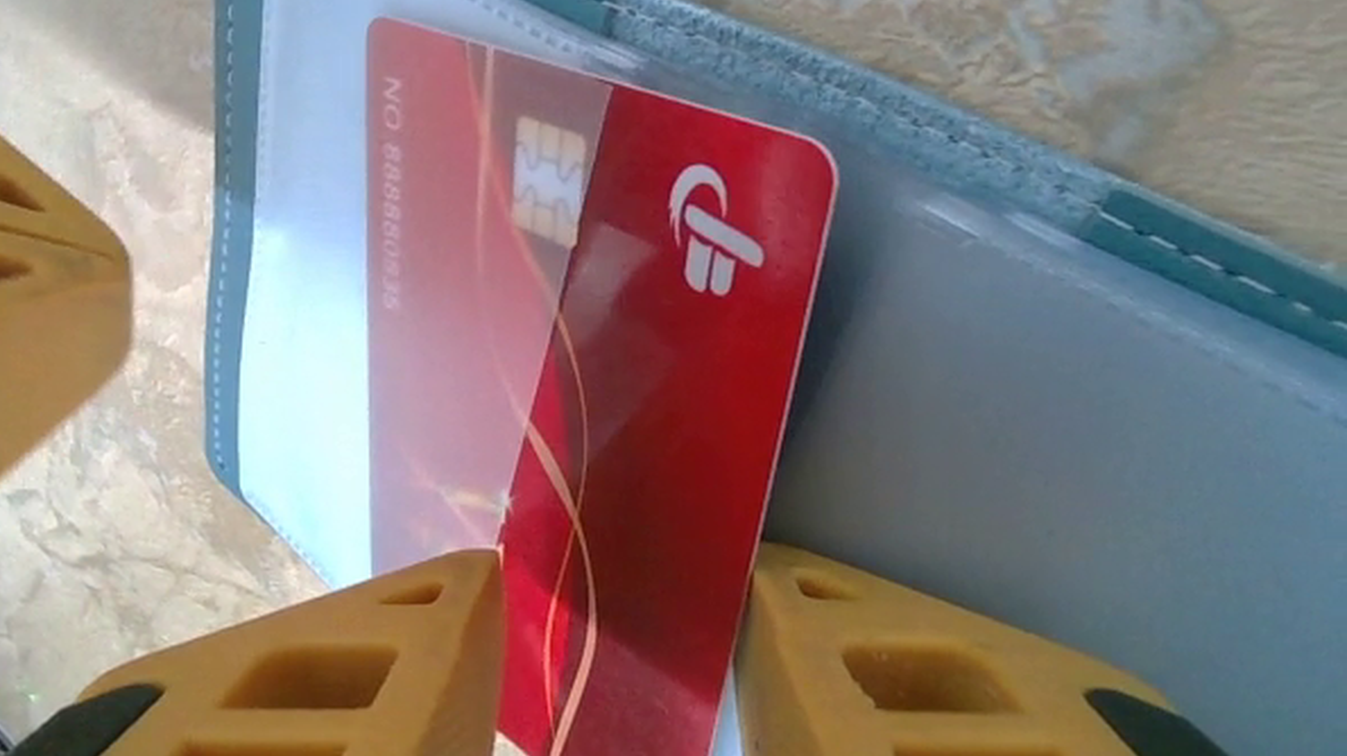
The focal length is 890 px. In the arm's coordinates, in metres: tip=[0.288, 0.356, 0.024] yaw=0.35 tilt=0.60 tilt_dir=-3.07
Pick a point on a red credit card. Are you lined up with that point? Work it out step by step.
Red credit card: at (594, 247)
Where the gripper would land, going straight down: (623, 587)
Error right in the picture ≈ -0.002 m
Error up in the picture ≈ 0.037 m
Picture right, in the arm's axes = (cos(yaw), sin(yaw)) = (cos(0.35), sin(0.35)) = (0.939, 0.343)
Picture up, in the arm's axes = (-sin(yaw), cos(yaw)) = (-0.343, 0.939)
Move = error right × picture right + error up × picture up = -0.002 × (0.939, 0.343) + 0.037 × (-0.343, 0.939) = (-0.015, 0.034) m
Target = tip + move = (0.288, 0.356) + (-0.015, 0.034) = (0.273, 0.390) m
Distance to move = √((-0.015)² + 0.034²) = 0.037 m
Lined up (within 0.02 m)? 0.037 ≥ 0.02, so no
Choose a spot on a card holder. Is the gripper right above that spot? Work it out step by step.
Card holder: at (1071, 406)
Where the gripper would land, going straight down: (623, 587)
Error right in the picture ≈ 0.038 m
Error up in the picture ≈ 0.029 m
Picture right, in the arm's axes = (cos(yaw), sin(yaw)) = (cos(0.35), sin(0.35)) = (0.939, 0.343)
Picture up, in the arm's axes = (-sin(yaw), cos(yaw)) = (-0.343, 0.939)
Move = error right × picture right + error up × picture up = 0.038 × (0.939, 0.343) + 0.029 × (-0.343, 0.939) = (0.026, 0.040) m
Target = tip + move = (0.288, 0.356) + (0.026, 0.040) = (0.314, 0.396) m
Distance to move = √(0.026² + 0.040²) = 0.048 m
Lined up (within 0.02 m)? 0.048 ≥ 0.02, so no
